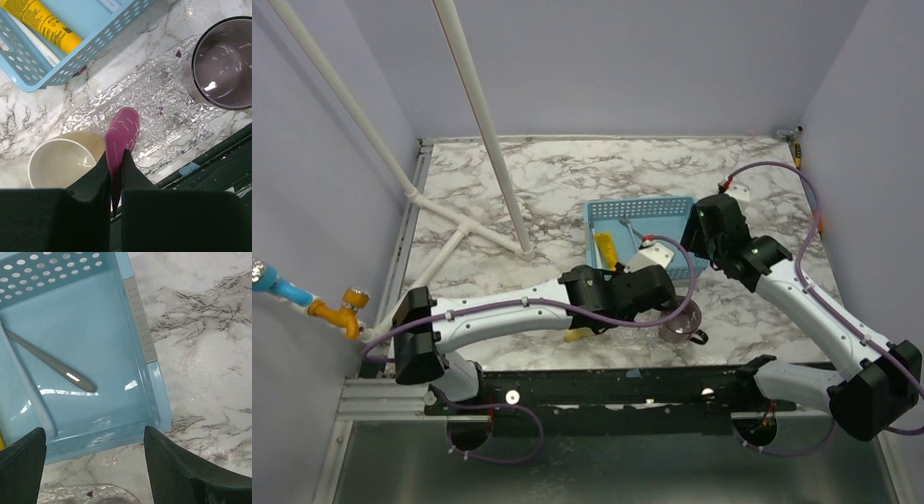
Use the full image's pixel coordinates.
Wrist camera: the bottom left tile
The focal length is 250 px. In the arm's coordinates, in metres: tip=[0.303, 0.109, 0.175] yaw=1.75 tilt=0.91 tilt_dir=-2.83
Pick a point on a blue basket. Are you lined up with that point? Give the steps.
Blue basket: at (142, 324)
Spot straight below the gripper: (122, 419)
Offset right in the image ≈ 0.028 m
Offset up in the image ≈ 0.088 m
Image right, in the arm's axes = (cos(yaw), sin(yaw)) = (cos(1.75), sin(1.75)) = (-0.178, 0.984)
Image up, in the arm's axes = (-sin(yaw), cos(yaw)) = (-0.984, -0.178)
Move = offset right × image right + offset up × image up = 0.028 × (-0.178, 0.984) + 0.088 × (-0.984, -0.178) = (-0.092, 0.012) m
Target = tip + move = (0.303, 0.109) + (-0.092, 0.012) = (0.211, 0.121) m
Distance to move = √((-0.092)² + 0.012²) = 0.093 m
Lined up (within 0.02 m)? 0.093 ≥ 0.02, so no
